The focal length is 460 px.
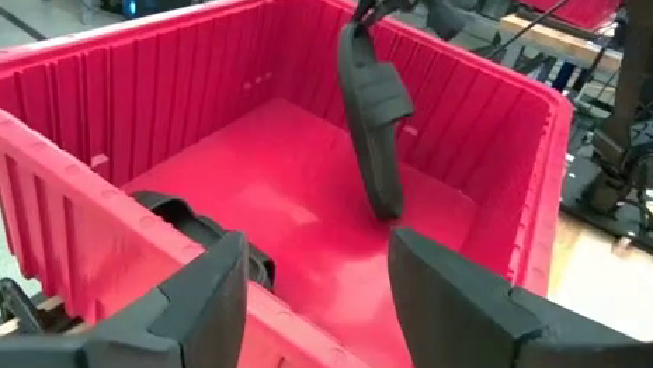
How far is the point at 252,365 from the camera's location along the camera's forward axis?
10.62 inches

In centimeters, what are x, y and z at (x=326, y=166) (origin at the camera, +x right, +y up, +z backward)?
(-0.2, 2.8, -70.9)

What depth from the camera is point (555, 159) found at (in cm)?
48.7

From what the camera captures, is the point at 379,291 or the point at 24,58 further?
the point at 379,291

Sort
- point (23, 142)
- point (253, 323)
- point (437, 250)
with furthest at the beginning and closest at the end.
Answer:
point (23, 142) > point (253, 323) > point (437, 250)

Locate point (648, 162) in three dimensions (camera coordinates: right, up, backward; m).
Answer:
(0.467, 0.033, -0.707)

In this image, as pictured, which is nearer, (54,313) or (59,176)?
(59,176)

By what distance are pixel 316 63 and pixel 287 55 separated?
5.2cm

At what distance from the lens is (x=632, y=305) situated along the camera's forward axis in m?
0.657

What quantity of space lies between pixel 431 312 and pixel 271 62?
0.701 metres

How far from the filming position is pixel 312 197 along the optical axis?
0.645 m

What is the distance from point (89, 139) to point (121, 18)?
10.955 ft

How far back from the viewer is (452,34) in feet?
1.687

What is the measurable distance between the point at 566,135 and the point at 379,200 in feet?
0.732

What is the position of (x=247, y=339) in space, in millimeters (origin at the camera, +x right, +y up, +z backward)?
(-45, -88, -256)

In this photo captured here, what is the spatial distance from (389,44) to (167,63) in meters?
0.345

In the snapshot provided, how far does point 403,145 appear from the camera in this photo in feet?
2.482

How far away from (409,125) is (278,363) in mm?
544

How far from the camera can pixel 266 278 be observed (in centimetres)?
37.9

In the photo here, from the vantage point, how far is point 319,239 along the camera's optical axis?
58.7cm

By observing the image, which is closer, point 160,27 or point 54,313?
point 54,313

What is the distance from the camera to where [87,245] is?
1.060 ft

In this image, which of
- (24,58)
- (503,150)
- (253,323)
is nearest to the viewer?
(253,323)
